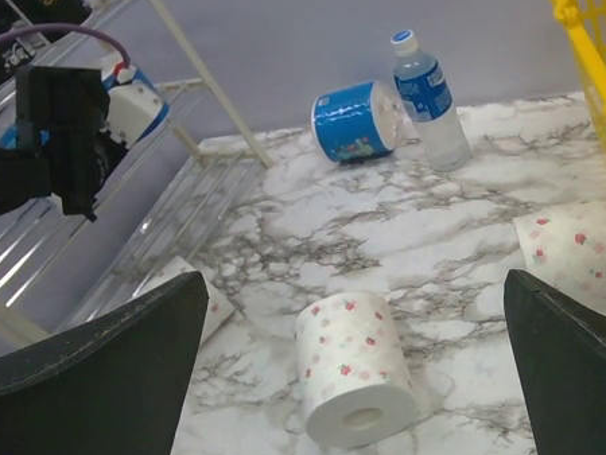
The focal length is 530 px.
Q: What would you say the width of the white red-dotted paper towel roll at (x=358, y=397) is?
a) 0.099 m
b) 0.050 m
A: a) 0.099 m
Q: Please estimate the real-world length of the white red-dotted paper towel roll at (x=358, y=397), taking its longest visible dimension.
a) 0.151 m
b) 0.084 m
A: a) 0.151 m
